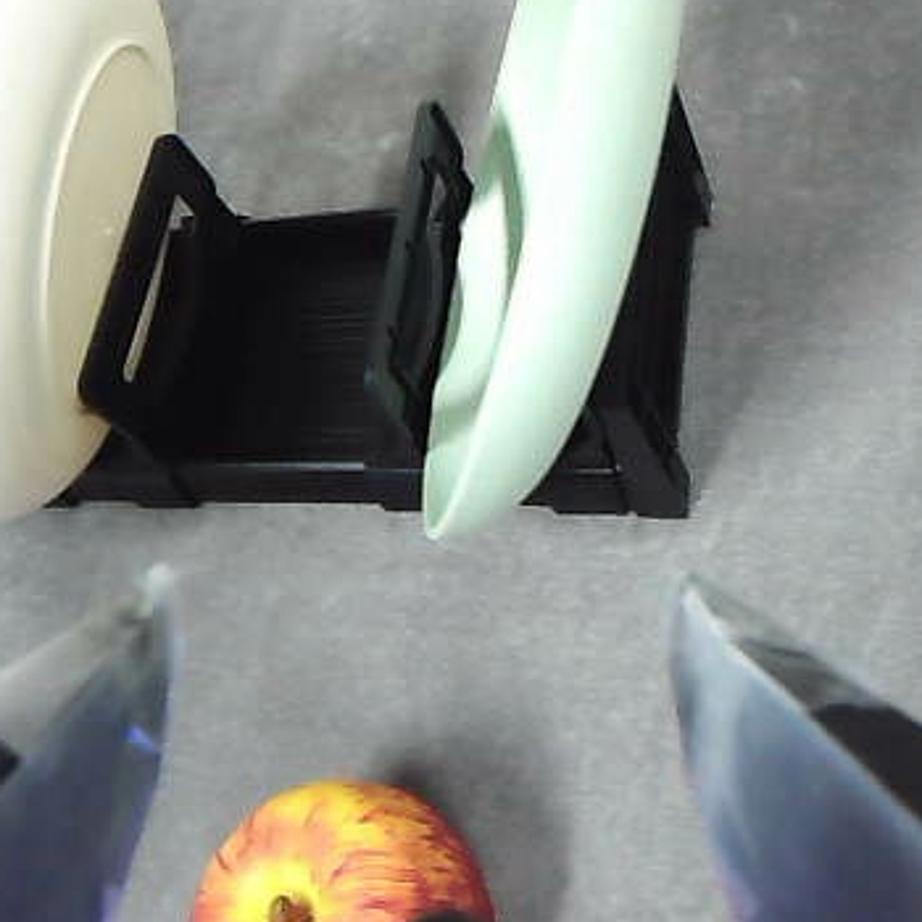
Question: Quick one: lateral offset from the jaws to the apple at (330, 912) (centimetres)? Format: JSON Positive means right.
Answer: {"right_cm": -2.2}

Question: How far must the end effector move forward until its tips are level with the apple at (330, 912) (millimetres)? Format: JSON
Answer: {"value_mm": 99}

